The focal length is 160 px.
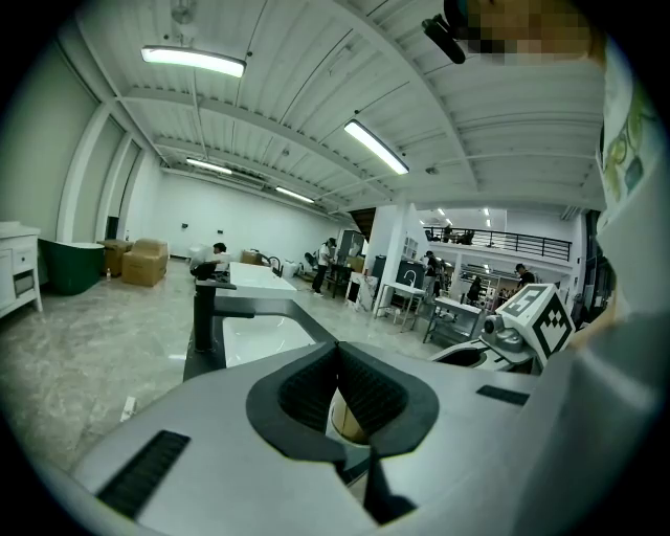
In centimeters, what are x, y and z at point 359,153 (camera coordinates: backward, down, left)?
(-262.5, -218.1, -46.6)

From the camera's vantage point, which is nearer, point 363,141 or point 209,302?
point 209,302

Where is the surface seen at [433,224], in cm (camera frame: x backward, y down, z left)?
(-453.1, -137.8, -318.0)

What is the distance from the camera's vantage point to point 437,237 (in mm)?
4483

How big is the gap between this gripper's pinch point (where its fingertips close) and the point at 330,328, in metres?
2.628

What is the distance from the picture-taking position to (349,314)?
3.339m

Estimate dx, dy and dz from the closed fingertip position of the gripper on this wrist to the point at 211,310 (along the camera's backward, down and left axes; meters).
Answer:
(-0.218, 0.054, 0.313)

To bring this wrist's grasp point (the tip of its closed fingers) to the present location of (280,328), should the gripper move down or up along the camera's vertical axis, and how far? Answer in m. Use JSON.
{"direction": "down", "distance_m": 0.214}

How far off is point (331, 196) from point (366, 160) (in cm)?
217.2

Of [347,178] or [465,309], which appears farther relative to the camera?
[347,178]

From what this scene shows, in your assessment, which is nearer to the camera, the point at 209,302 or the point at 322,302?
the point at 209,302

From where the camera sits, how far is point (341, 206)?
198.94 inches

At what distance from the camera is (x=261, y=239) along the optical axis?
476.2 cm

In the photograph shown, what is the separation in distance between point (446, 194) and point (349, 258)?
2.957 m

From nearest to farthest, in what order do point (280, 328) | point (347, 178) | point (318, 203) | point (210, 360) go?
point (210, 360), point (280, 328), point (347, 178), point (318, 203)

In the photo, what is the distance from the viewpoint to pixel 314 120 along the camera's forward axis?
1.943 metres

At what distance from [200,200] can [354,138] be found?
4.437 meters

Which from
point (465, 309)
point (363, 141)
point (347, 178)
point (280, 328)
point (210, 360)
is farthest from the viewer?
point (347, 178)

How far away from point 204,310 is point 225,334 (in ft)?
0.648

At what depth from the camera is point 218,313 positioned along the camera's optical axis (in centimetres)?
33.9

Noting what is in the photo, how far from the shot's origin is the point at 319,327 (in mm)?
663

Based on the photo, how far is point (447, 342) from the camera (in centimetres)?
256.7

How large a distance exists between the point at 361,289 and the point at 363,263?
113.0 cm

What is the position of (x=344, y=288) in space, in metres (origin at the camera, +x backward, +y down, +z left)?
(-4.703, 0.639, -0.291)

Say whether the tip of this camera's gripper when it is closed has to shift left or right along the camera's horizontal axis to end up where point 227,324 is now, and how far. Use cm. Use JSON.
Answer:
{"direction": "left", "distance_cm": 42.3}

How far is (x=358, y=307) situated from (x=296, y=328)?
320.5cm

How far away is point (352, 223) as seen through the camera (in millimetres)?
5338
